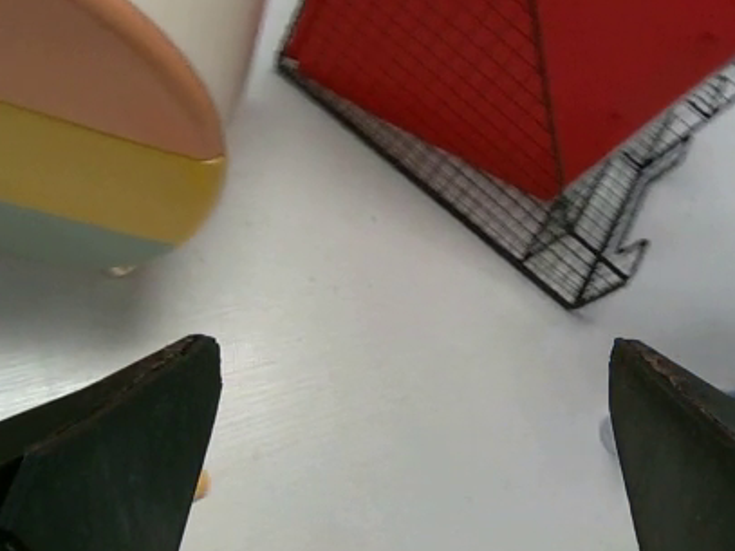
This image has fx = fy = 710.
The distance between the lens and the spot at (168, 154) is 29.0cm.
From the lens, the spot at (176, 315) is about 44.2cm away.
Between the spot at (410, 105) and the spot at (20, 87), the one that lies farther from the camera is the spot at (410, 105).
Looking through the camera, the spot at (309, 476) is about 43.5cm away.
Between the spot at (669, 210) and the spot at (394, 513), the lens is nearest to the spot at (394, 513).
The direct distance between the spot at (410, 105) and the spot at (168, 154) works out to 27.2cm.
